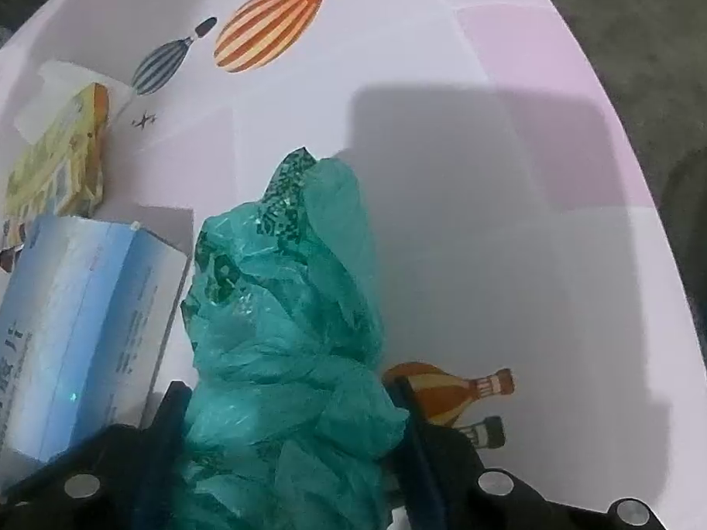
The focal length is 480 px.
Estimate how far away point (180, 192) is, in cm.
17.7
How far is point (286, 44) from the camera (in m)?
0.177
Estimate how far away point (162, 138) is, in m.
0.193
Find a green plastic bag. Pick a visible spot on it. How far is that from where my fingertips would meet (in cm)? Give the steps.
Where the fingertips would meet: at (297, 411), depth ≈ 12.9 cm
Green plastic bag: at (290, 327), depth ≈ 10.2 cm
Ahead = object depth − fingertip depth = 10.2 − 12.9 = -2.7 cm
Right of the fingertips ≈ -0.2 cm
Down from the fingertips ≈ -2.6 cm
Total distance = √(ahead² + right² + down²) = √((-2.7)² + (-0.2)² + (-2.6)²) = 3.8 cm
